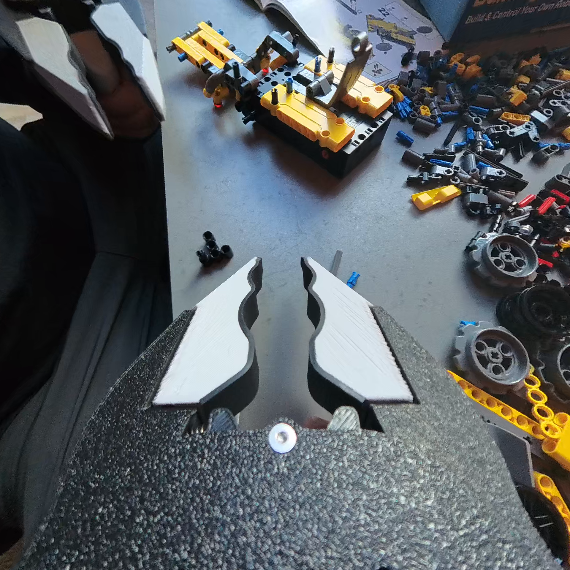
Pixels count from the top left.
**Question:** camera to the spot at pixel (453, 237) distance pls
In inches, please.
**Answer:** 6.9

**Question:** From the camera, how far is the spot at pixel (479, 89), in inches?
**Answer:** 8.7

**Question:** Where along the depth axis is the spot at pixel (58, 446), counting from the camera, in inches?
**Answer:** 7.0

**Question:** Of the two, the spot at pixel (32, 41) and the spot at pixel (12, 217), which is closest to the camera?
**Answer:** spot at pixel (32, 41)

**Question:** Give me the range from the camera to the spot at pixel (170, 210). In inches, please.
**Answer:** 7.5

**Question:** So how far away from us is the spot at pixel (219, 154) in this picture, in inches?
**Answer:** 8.2

